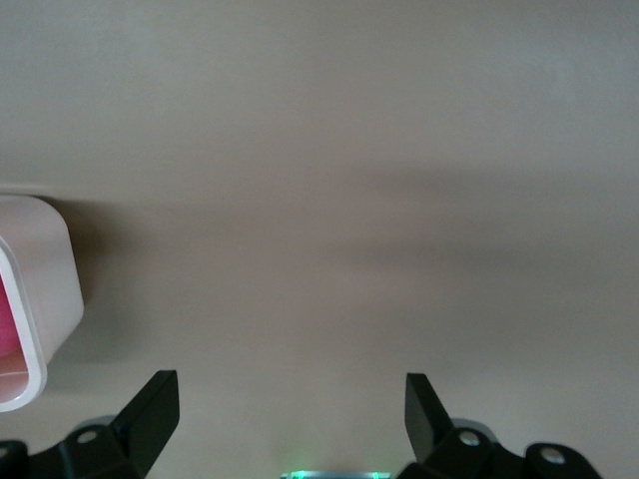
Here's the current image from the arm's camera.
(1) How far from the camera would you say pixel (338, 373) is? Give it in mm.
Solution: 599 millimetres
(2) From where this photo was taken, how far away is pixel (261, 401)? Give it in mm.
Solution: 614 millimetres
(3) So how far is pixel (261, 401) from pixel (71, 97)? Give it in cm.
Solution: 49.6 centimetres
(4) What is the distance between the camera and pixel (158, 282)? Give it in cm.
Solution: 53.5 centimetres
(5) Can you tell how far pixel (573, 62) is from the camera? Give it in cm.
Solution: 45.3 centimetres
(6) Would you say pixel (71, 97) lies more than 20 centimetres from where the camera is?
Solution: Yes
